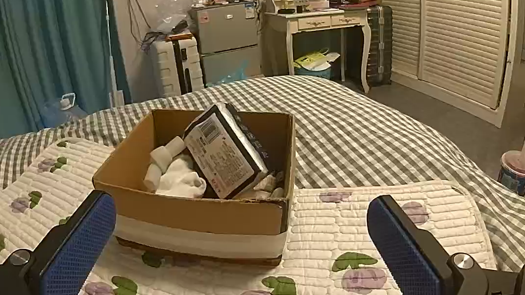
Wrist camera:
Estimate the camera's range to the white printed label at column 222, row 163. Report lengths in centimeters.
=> 38.2 centimeters.
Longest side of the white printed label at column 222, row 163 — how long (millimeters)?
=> 98 millimeters.
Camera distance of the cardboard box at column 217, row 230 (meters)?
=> 0.293 meters.
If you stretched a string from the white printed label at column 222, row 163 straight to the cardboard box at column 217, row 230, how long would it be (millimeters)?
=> 104 millimeters.
